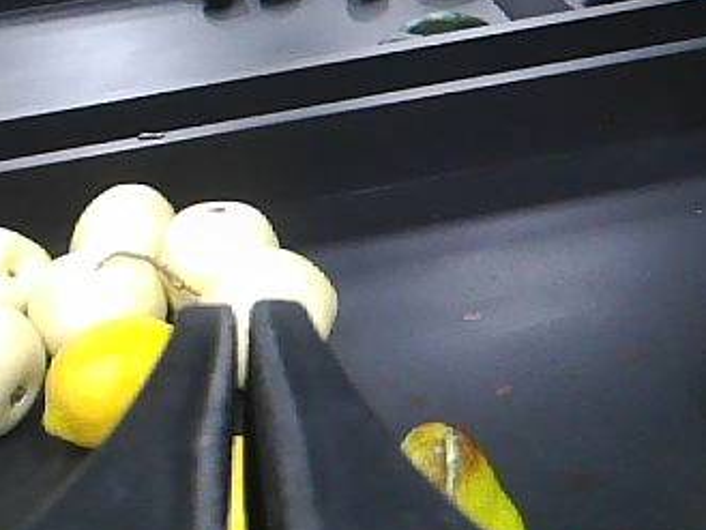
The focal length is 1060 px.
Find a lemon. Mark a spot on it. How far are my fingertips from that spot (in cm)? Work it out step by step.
Where the fingertips would meet: pixel (232, 382), depth: about 12.0 cm
Lemon: pixel (101, 367), depth: about 57.6 cm
Ahead = object depth - fingertip depth = 57.6 - 12.0 = 45.6 cm
Right of the fingertips: about -7.0 cm
Down from the fingertips: about 10.5 cm
Distance = sqrt(ahead^2 + right^2 + down^2) = sqrt(45.6^2 + (-7.0)^2 + 10.5^2) = 47.3 cm
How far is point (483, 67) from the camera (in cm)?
95.3
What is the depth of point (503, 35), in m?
0.945
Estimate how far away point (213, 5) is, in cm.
147.1
